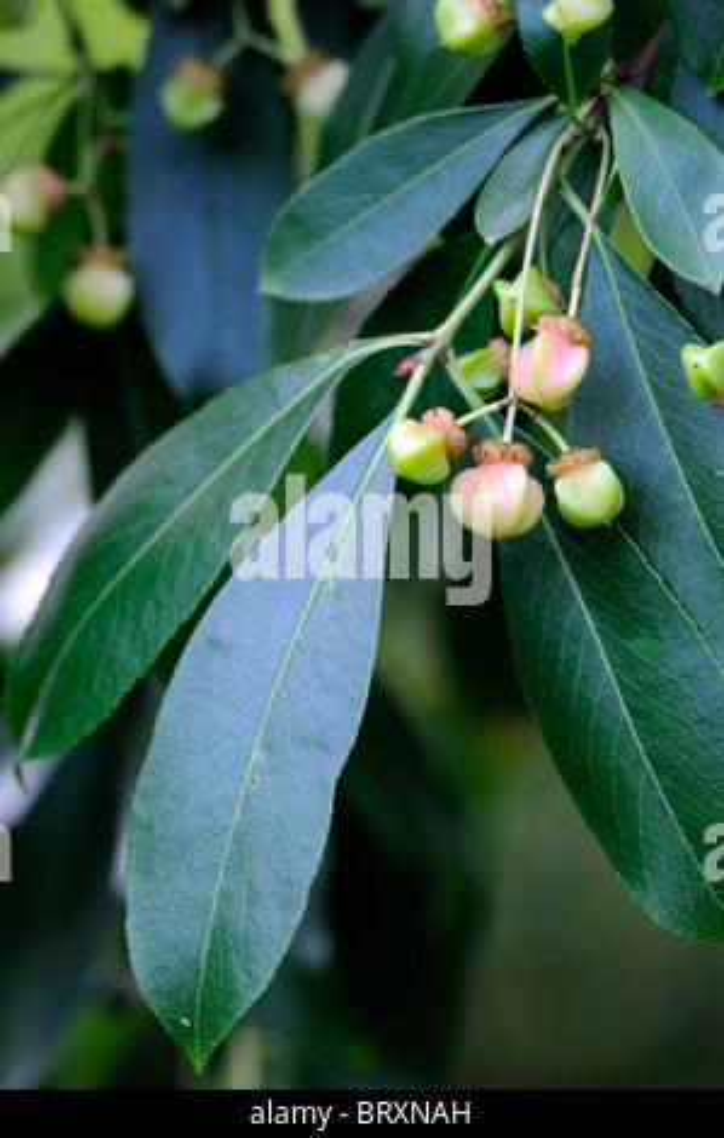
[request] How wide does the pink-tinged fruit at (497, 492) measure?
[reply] 0.5 inches
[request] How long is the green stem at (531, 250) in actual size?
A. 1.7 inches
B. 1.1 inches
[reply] A
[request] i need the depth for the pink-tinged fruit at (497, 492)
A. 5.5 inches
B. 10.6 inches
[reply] B
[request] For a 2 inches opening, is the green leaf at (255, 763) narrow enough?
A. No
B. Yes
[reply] B
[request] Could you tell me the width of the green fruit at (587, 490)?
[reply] 0.3 inches
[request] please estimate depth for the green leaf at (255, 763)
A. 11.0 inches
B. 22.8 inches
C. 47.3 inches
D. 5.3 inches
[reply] A
